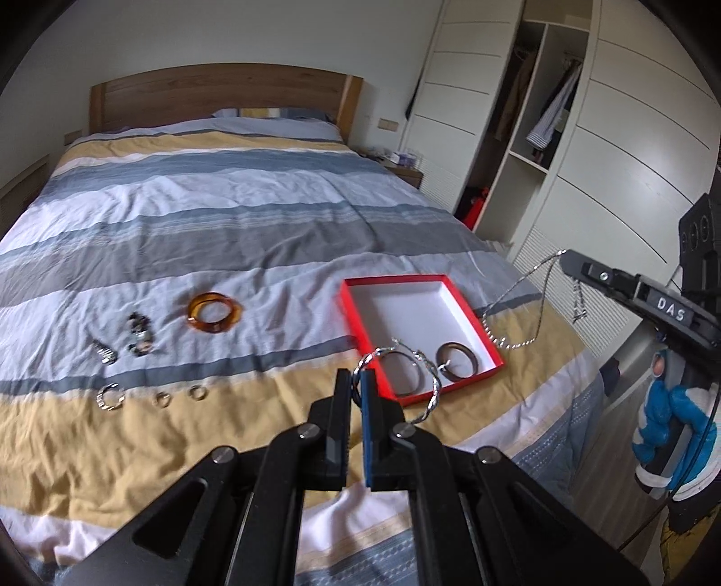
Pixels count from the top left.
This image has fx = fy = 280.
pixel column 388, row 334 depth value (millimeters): 422
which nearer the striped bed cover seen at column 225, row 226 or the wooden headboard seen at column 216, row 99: striped bed cover
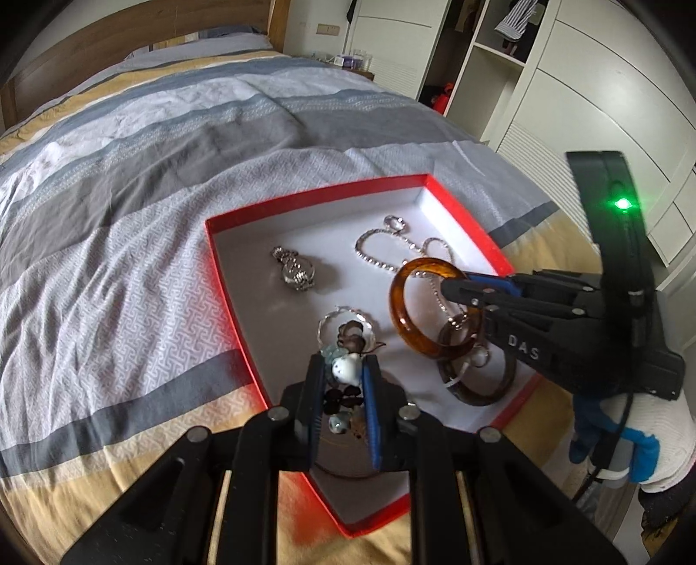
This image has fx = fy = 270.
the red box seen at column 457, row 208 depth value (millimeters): 220
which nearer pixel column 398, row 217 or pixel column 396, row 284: pixel column 396, row 284
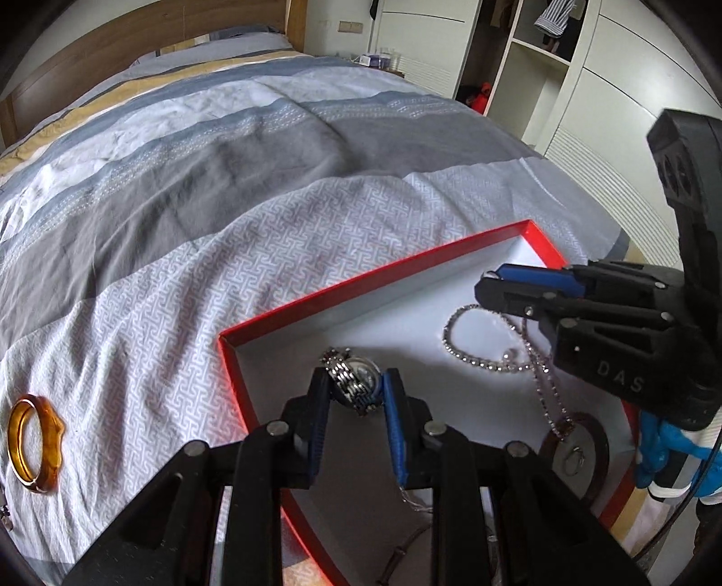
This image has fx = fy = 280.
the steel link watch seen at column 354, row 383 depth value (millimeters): 122
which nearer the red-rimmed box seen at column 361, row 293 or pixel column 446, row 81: red-rimmed box seen at column 361, row 293
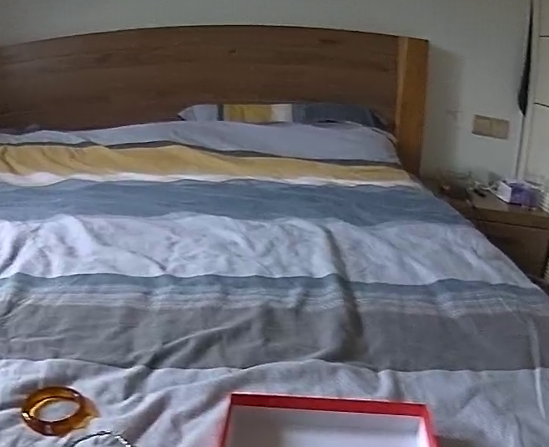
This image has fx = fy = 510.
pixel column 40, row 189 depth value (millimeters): 1398
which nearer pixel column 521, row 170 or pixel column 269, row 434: pixel column 269, row 434
